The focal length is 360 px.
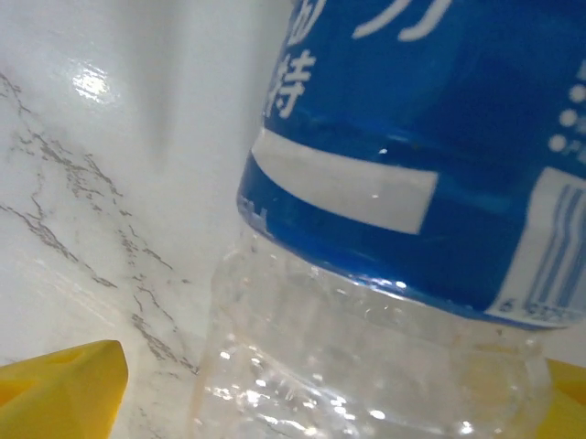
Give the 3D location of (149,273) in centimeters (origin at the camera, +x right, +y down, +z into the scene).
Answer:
(-4.2, 1.5, 10.6)

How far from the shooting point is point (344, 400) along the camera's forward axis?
0.326 feet

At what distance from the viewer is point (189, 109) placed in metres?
0.100

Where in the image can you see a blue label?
(366, 229)

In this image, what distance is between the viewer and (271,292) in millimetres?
103

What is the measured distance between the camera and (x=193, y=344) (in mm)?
108

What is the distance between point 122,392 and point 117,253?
38mm

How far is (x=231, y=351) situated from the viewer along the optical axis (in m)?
0.108

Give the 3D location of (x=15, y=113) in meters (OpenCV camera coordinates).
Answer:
(-0.078, -0.031, 0.100)

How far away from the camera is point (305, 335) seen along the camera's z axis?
10.0 cm

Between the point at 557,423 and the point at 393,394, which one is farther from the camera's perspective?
the point at 393,394

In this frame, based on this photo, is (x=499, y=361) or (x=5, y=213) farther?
(x=5, y=213)

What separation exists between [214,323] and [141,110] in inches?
2.56

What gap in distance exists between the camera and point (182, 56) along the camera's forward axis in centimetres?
9.9

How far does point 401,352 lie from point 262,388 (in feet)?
0.137

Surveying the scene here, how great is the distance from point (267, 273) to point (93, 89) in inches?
2.79

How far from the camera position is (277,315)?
0.336 ft

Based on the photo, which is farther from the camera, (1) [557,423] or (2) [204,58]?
(2) [204,58]
